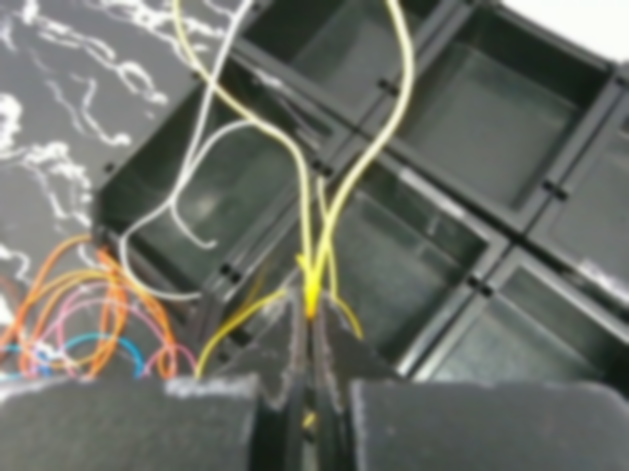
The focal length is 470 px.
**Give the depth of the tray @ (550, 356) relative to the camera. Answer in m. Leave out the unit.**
0.331

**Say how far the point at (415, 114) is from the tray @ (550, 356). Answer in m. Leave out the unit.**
0.210

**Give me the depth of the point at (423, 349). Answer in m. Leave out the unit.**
0.270

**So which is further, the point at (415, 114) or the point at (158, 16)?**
point at (158, 16)

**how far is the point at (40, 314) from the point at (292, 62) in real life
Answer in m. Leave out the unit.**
0.301

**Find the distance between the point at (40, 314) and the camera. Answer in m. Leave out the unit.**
0.384

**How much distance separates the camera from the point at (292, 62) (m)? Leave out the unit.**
0.409

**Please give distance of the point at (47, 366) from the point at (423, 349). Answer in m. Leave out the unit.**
0.297

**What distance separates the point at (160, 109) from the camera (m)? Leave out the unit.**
0.421

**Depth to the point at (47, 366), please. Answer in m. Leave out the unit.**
0.370

